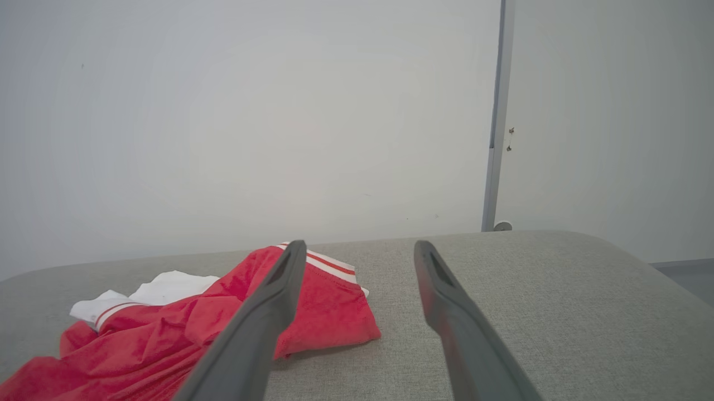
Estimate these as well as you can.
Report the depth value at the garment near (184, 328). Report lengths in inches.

9.1

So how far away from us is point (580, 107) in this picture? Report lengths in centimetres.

58.2

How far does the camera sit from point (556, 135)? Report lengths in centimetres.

60.0

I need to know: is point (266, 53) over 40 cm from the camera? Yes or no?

Yes

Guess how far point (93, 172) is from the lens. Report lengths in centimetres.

57.4

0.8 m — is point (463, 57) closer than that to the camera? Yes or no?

Yes

